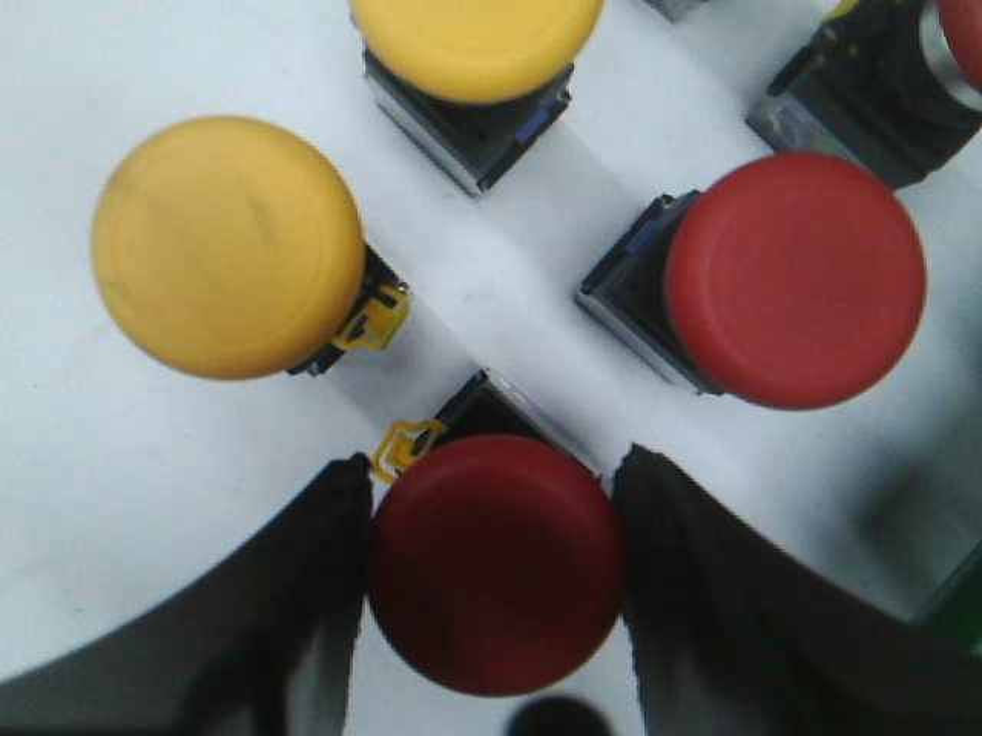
### Does a 9 centimetres opening suffice to grasp the dark red button at 494,560 across its width? Return a boolean.
True

### Where along the depth axis is the dark red button at 494,560, counting from the camera? Report lengths in cm.
10.9

